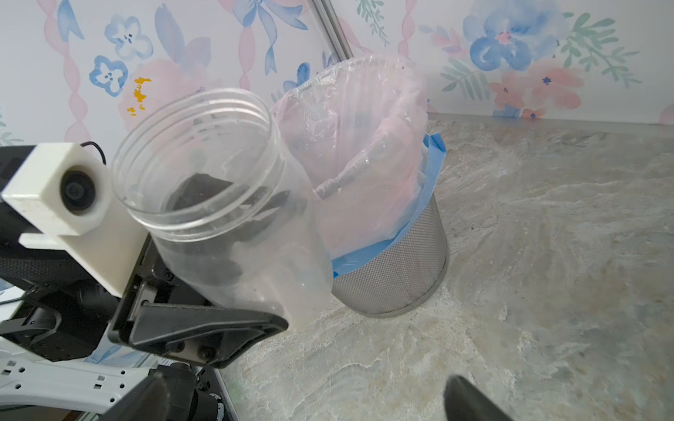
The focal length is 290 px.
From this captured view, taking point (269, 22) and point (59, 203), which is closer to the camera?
point (59, 203)

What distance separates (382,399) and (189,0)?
75.4 centimetres

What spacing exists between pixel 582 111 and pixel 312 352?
0.60 m

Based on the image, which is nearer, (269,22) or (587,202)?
(587,202)

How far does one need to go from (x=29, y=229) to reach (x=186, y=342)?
0.311 ft

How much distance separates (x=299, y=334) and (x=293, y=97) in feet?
1.26

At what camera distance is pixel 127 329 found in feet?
0.51

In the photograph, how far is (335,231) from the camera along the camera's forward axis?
11.53 inches

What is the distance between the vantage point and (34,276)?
0.510ft

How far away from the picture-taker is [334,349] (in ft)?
1.58

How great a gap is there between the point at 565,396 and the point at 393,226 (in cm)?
24.8

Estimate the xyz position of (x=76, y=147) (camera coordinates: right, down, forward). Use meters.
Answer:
(-0.123, -0.028, 0.128)

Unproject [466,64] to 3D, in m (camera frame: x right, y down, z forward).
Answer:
(0.254, -0.269, 0.626)

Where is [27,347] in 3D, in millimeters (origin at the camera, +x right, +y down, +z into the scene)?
(-203, 84, 169)

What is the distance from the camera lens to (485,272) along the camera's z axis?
45.1cm

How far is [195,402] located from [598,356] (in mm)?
554

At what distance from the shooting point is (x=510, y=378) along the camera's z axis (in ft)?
1.18

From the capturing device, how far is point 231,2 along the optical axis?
0.63 m

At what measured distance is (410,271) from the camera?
1.340 feet

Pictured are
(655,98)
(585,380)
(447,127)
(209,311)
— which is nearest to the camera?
(209,311)

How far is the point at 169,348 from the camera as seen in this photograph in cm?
15.6

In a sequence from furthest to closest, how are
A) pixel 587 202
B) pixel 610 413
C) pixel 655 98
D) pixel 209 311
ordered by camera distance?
1. pixel 655 98
2. pixel 587 202
3. pixel 610 413
4. pixel 209 311

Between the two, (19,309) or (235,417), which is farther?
(235,417)
